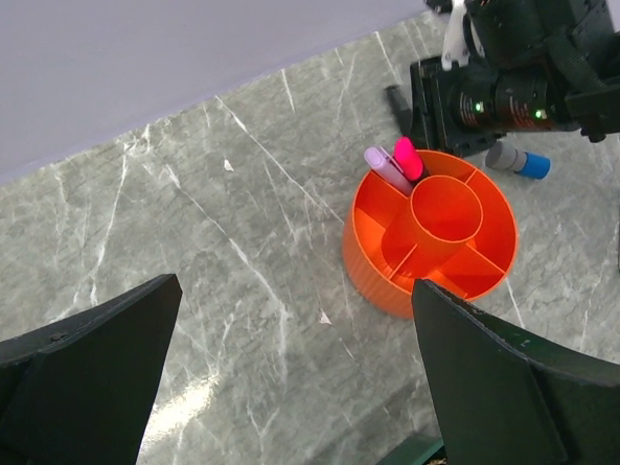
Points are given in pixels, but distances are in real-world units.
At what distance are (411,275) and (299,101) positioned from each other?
9.92 inches

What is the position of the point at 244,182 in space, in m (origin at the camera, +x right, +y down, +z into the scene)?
(-0.072, -0.055, 0.452)

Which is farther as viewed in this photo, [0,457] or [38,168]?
[38,168]

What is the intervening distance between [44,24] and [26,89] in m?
0.066

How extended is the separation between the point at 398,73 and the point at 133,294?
1.655ft

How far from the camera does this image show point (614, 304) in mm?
460

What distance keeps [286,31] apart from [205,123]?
14.2 cm

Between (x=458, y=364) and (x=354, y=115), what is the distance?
439mm

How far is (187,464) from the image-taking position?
0.350 meters

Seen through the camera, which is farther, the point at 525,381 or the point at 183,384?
the point at 183,384

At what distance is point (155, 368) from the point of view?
12.7 cm

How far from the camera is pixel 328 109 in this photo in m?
0.502

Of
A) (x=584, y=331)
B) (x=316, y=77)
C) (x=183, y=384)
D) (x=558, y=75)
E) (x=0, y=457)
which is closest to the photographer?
(x=0, y=457)

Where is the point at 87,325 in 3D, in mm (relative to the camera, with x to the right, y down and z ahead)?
(-52, 22, 94)

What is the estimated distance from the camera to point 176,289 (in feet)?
0.486

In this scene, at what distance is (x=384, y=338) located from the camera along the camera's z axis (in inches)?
16.21

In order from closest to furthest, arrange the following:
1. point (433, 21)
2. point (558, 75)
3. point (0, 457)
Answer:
point (0, 457) → point (558, 75) → point (433, 21)

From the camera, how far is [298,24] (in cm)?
47.4

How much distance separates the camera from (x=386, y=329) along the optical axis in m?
0.415

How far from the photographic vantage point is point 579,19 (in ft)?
0.829

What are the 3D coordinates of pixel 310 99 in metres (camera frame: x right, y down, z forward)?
(0.000, -0.163, 0.503)

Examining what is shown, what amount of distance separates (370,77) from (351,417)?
1.325 ft

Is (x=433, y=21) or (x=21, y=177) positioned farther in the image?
(x=433, y=21)
